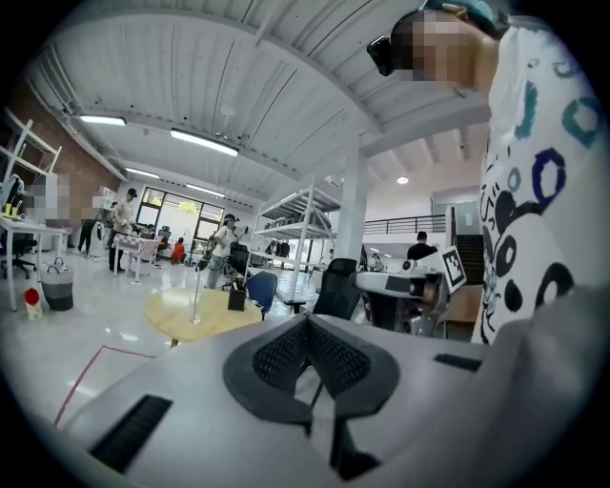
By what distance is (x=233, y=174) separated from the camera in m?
3.632

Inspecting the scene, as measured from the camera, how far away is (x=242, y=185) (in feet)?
14.020

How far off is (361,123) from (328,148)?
35.23 inches

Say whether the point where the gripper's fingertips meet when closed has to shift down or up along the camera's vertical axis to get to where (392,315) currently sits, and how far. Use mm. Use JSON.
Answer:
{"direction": "down", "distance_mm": 65}

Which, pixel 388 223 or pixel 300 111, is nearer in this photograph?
pixel 300 111

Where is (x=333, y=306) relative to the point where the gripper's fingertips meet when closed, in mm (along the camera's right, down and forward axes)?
(279, 597, 1303)

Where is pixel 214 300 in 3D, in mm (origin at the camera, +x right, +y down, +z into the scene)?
(-570, 358, 787)

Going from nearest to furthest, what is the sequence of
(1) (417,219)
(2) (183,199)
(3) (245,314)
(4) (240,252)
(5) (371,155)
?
(3) (245,314)
(5) (371,155)
(4) (240,252)
(2) (183,199)
(1) (417,219)

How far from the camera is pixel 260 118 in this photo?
1.747 m

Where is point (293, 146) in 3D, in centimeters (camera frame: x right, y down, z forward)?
(-22.6, -178.7, 233.0)

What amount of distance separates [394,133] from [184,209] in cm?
699.5

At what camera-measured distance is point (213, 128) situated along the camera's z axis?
6.301 feet

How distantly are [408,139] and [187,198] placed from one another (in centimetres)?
708.1

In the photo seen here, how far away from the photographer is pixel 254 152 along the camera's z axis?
2.544m

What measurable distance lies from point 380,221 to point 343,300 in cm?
691.3

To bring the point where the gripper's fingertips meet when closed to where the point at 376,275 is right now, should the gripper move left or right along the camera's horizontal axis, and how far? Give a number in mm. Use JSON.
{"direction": "right", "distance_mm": 93}

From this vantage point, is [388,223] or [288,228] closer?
[288,228]

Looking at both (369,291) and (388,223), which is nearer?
(369,291)

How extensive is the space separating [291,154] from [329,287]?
253.9cm

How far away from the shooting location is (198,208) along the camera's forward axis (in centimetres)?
514.5

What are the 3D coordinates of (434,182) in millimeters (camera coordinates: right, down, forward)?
(6527, -3129, 5537)

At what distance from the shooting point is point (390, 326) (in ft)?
0.673

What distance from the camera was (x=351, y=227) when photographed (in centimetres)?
163.1

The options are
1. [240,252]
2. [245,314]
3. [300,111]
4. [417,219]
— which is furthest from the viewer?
[417,219]

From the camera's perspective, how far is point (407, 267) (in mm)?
233

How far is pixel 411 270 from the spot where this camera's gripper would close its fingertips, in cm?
20.8

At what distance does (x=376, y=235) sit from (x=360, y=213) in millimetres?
6263
